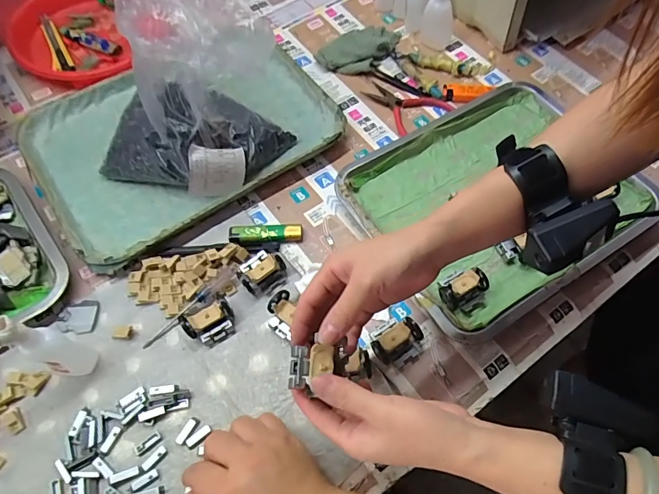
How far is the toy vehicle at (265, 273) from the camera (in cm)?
45.3
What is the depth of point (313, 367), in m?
0.314
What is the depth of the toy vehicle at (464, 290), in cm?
43.8
